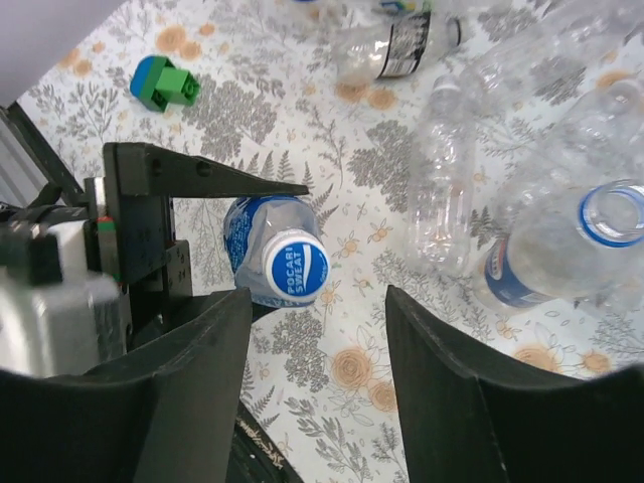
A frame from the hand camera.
Along the gripper's pointing direction, the blue-topped bottle cap at pixel (296, 261) lies ahead of the fingertips by 2.2cm.
The lateral shift required before the jaws line up with the blue-topped bottle cap at pixel (296, 261) is 1.0cm left.
